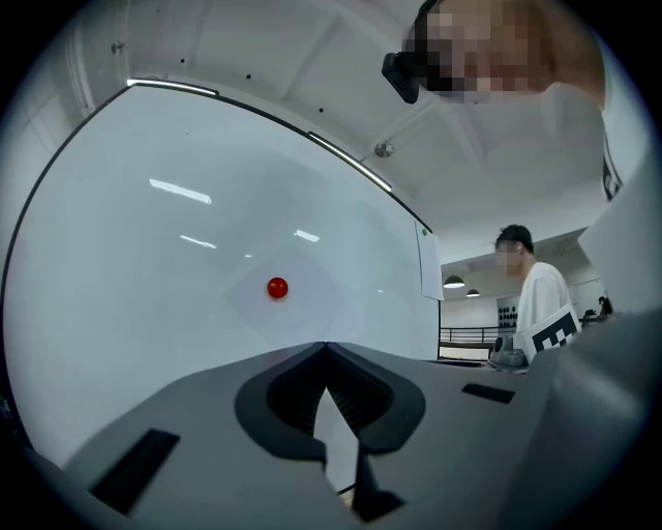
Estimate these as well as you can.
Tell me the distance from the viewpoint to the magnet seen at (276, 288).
8.2in
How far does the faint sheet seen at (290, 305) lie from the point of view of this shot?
8.7in
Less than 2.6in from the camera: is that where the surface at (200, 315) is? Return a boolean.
false
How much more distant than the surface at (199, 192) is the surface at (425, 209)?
97.7in
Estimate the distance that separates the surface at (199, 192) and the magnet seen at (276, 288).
7.2in
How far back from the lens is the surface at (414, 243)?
19.8in
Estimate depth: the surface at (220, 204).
7.5in
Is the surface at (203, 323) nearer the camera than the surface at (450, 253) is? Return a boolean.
true
